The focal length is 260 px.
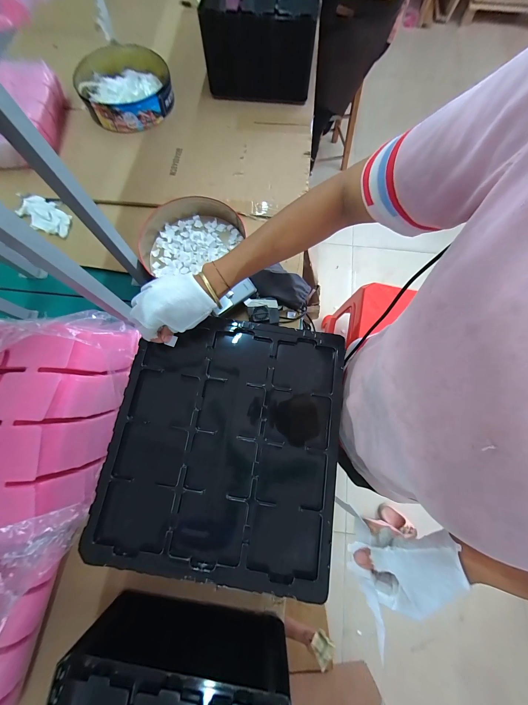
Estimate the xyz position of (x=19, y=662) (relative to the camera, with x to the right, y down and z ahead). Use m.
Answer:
(-0.422, 0.533, 0.441)

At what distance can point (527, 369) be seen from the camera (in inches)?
6.33

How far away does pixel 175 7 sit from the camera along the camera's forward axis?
1.00 meters

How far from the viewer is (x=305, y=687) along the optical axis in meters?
0.94

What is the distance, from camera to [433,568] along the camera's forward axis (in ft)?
0.96

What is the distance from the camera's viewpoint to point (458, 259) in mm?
203

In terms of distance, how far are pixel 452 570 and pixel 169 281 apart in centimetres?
49.9

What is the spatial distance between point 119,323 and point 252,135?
0.79 meters

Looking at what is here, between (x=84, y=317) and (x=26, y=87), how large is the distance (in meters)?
0.89

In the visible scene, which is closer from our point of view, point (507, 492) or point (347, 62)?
point (507, 492)

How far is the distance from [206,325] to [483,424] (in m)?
0.37

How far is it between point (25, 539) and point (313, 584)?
38.9cm

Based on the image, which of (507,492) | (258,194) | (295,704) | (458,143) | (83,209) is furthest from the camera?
(295,704)

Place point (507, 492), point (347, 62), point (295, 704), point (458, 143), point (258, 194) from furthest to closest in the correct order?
point (347, 62) > point (295, 704) > point (258, 194) > point (458, 143) > point (507, 492)

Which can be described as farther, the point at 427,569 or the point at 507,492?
the point at 427,569

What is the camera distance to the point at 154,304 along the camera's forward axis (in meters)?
0.36

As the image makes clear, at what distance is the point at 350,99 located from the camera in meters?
1.31

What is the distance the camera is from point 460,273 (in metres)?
0.20

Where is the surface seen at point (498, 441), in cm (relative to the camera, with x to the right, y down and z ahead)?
(16.2, 6.2, 17.7)

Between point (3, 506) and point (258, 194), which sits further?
point (258, 194)

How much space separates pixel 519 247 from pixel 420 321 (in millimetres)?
77

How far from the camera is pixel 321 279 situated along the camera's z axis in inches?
64.02

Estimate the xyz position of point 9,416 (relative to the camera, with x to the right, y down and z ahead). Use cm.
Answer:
(-36.6, 9.1, 36.9)
